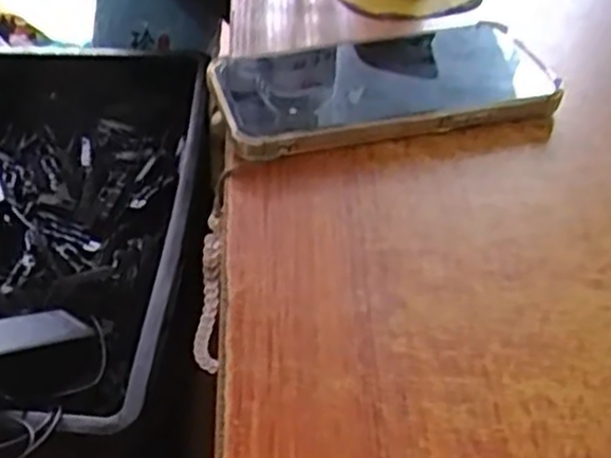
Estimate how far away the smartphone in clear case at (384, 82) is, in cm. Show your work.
Edge pixels: (222, 112), (547, 68)
True span ≈ 17.0 cm
Apparent span = √((547 − 222)² + (112 − 68)²) = 328 px
Focal length ≈ 790 px
Depth = focal length × true span / apparent span = 790 × 17.0 / 328 = 40.9 cm
